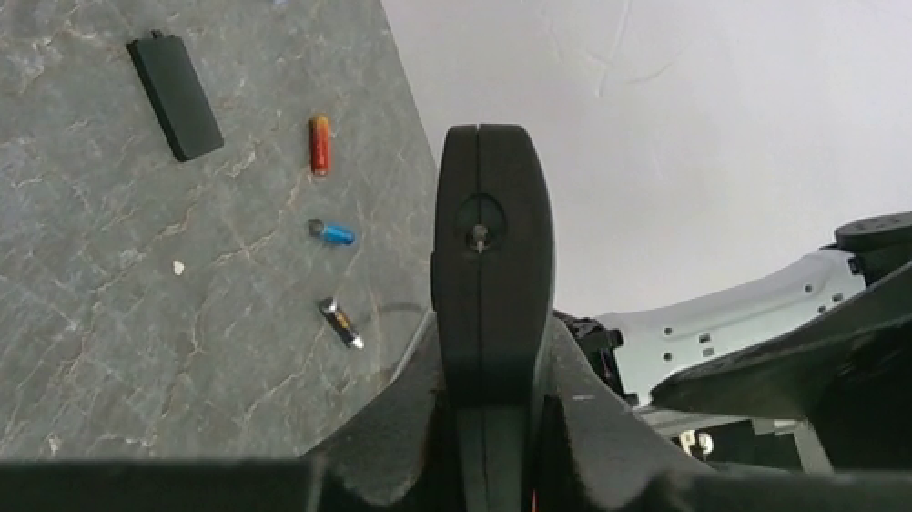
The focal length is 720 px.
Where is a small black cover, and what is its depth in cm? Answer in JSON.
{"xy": [161, 57], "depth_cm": 32.9}
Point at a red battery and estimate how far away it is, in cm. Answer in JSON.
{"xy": [317, 126], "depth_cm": 47.7}
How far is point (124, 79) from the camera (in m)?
0.306
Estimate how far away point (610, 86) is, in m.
0.764
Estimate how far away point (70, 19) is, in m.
0.283
